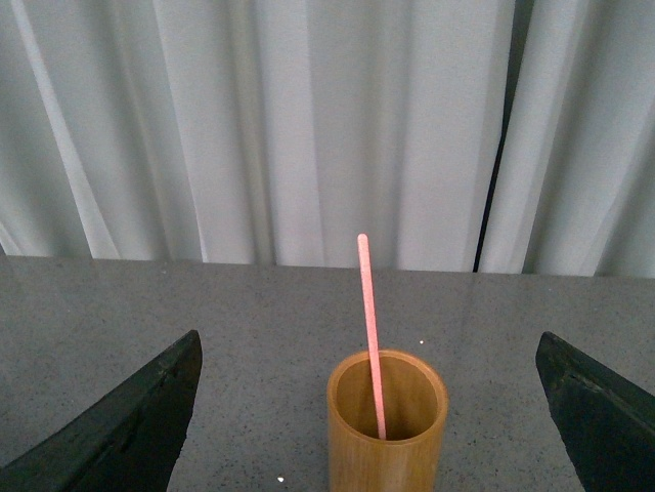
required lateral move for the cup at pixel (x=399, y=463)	Right.
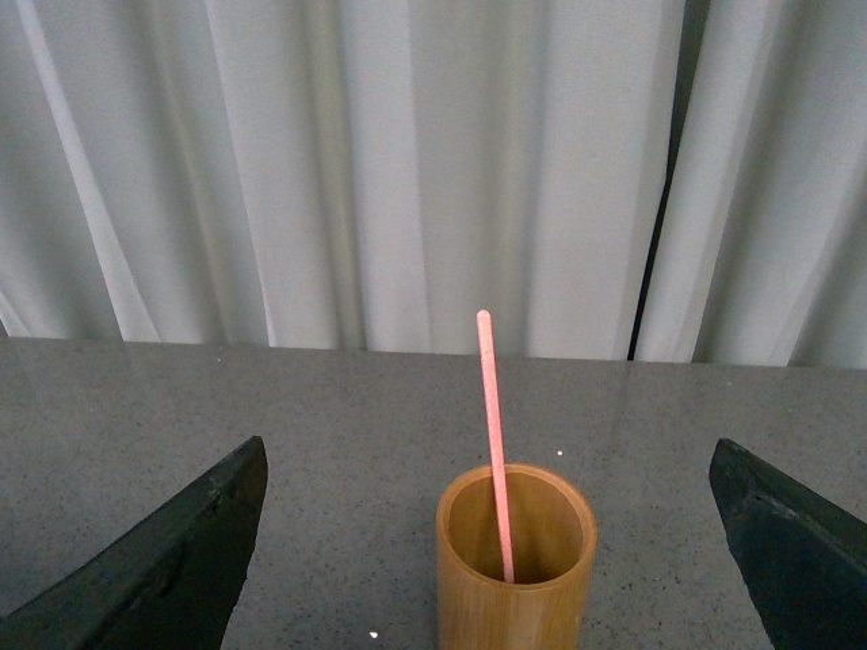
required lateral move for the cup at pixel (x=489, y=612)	Right.
